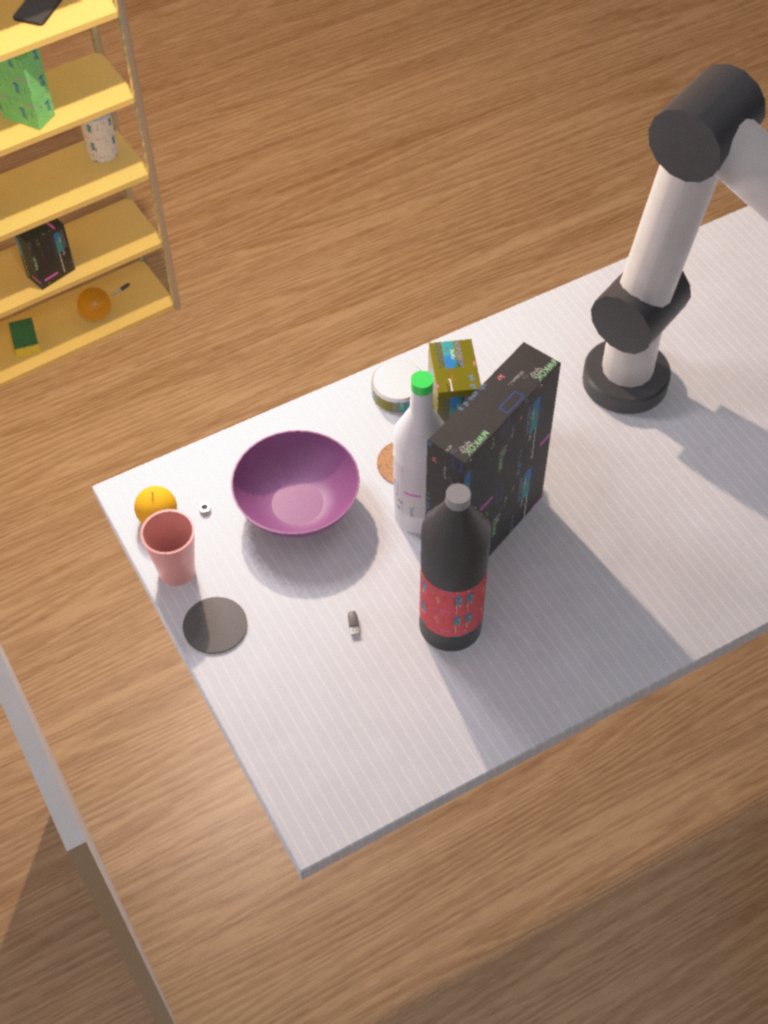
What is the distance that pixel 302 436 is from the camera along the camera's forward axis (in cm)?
206.9

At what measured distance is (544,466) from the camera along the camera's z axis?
1994 mm

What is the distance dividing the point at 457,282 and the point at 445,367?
1.581m

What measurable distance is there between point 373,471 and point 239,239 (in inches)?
66.87

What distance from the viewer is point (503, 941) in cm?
256.4

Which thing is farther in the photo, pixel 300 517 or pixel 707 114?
pixel 300 517

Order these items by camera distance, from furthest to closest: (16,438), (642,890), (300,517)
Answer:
(16,438), (642,890), (300,517)

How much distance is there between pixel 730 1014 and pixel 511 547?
3.479 feet

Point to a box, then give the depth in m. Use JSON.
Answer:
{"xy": [499, 442], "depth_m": 1.784}

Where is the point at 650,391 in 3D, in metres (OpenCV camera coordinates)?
(0.409, -0.185, 2.135)

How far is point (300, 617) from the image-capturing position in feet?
6.399

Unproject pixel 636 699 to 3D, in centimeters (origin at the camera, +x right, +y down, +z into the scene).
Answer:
(34.4, 25.5, 189.5)

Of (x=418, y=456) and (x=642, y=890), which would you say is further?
(x=642, y=890)

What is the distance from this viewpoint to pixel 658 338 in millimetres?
2071

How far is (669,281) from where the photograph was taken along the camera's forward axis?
194.9 centimetres

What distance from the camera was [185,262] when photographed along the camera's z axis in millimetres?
3578

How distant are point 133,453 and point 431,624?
1.520m

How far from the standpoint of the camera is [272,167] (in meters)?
3.782
